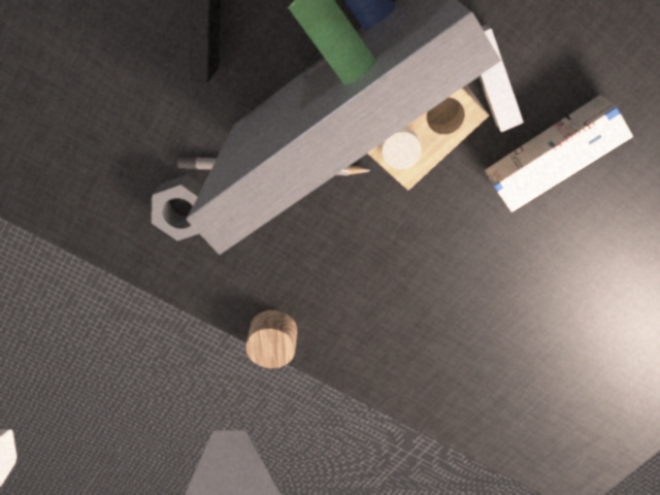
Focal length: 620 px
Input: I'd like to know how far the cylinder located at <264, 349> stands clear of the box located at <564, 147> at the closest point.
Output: 19.1 centimetres.
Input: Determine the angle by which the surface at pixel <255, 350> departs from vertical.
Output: 90 degrees.
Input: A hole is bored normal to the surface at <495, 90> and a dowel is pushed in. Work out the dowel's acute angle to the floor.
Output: 90 degrees.
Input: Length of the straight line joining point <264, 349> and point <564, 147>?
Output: 26.5 centimetres.
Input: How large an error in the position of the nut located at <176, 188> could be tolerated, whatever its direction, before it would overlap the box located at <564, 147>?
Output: 19.7 centimetres.
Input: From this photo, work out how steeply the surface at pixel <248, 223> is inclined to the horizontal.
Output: 0 degrees.
